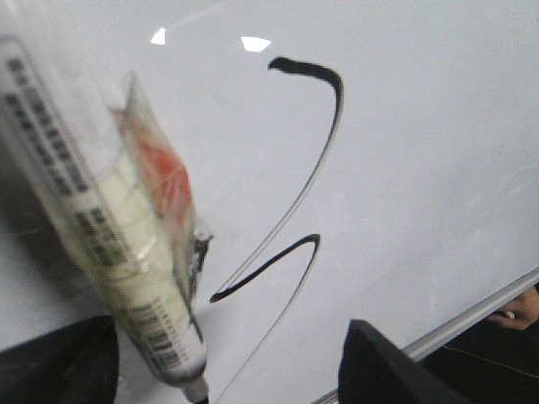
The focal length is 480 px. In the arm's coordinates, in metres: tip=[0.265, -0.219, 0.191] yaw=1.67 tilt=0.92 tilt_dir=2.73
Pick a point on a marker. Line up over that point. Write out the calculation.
Marker: at (37, 92)
Spot straight below the gripper: (119, 369)
Error right in the image ≈ -0.057 m
Error up in the image ≈ 0.031 m
Image right, in the arm's axes = (cos(yaw), sin(yaw)) = (cos(1.67), sin(1.67)) = (-0.099, 0.995)
Image up, in the arm's axes = (-sin(yaw), cos(yaw)) = (-0.995, -0.099)
Move = error right × image right + error up × image up = -0.057 × (-0.099, 0.995) + 0.031 × (-0.995, -0.099) = (-0.025, -0.060) m
New position = tip + move = (0.265, -0.219) + (-0.025, -0.060) = (0.240, -0.279) m
Distance to move = √((-0.025)² + (-0.060)²) = 0.065 m
Lined up to begin with (within 0.02 m)? 0.065 ≥ 0.02, so no
